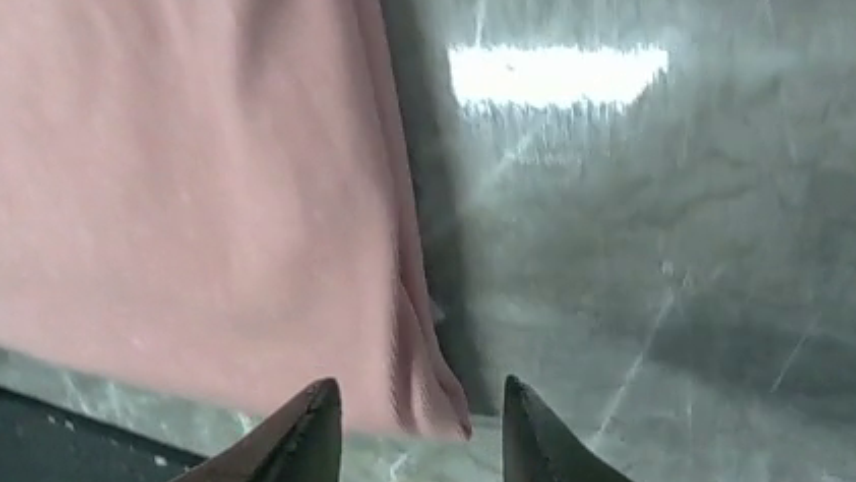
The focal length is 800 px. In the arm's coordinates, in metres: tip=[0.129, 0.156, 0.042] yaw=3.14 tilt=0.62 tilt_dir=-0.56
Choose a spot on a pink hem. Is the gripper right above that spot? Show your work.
Pink hem: at (442, 395)
Going straight down, the gripper lands at: (503, 315)
Error right in the picture ~ -0.009 m
Error up in the picture ~ -0.019 m
Picture right, in the arm's axes = (cos(yaw), sin(yaw)) = (cos(3.14), sin(3.14)) = (-1.000, 0.002)
Picture up, in the arm's axes = (-sin(yaw), cos(yaw)) = (-0.002, -1.000)
Move = error right * picture right + error up * picture up = -0.009 * (-1.000, 0.002) + (-0.019) * (-0.002, -1.000) = (0.009, 0.019) m
New position = tip + move = (0.129, 0.156) + (0.009, 0.019) = (0.138, 0.175) m
Distance to move = sqrt(0.009**2 + 0.019**2) = 0.021 m
Lined up (within 0.02 m)? 0.021 >= 0.02, so no
